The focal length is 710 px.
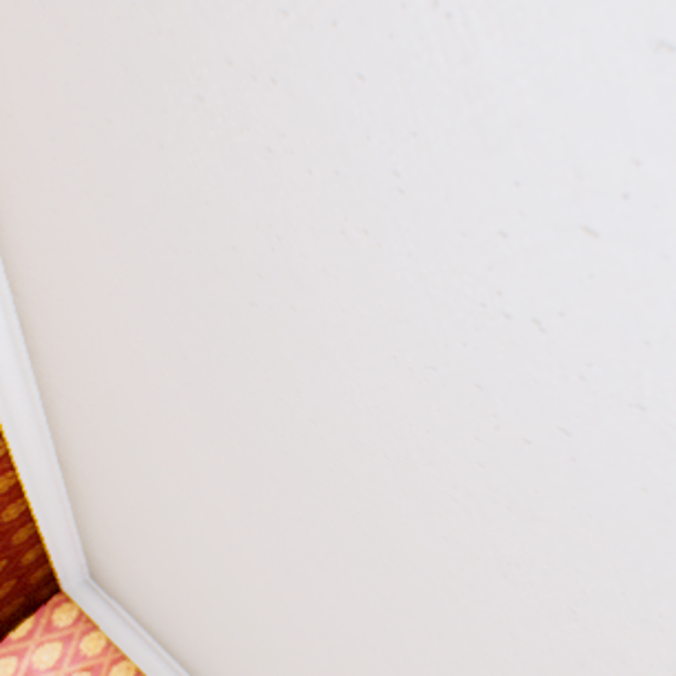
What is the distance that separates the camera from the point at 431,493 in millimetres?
2016

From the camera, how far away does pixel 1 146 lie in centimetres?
259

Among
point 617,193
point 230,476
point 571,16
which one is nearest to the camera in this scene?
point 571,16

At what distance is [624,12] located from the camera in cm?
108

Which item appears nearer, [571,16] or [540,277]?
[571,16]

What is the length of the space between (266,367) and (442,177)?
100cm

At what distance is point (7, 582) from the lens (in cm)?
506

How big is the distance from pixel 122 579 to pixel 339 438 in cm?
372

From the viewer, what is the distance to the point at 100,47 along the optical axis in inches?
75.2

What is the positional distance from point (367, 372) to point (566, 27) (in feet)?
3.26

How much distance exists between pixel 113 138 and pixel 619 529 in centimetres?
172

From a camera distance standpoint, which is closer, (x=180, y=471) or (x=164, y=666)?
(x=180, y=471)

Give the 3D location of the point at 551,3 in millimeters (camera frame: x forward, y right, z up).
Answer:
(1142, 323, 506)

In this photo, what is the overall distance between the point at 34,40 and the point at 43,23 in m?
0.10

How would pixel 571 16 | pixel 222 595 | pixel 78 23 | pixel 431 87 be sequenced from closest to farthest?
1. pixel 571 16
2. pixel 431 87
3. pixel 78 23
4. pixel 222 595

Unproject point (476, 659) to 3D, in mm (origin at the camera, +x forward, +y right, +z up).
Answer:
(2365, 471, -1112)

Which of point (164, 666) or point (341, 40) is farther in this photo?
point (164, 666)

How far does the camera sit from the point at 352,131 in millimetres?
1518

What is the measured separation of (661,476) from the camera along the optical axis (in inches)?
57.8

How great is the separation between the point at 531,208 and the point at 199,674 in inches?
198

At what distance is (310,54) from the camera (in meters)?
1.48

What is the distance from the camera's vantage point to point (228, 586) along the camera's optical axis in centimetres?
364

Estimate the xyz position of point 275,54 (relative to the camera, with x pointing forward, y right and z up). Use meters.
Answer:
(1.54, -0.14, 0.59)
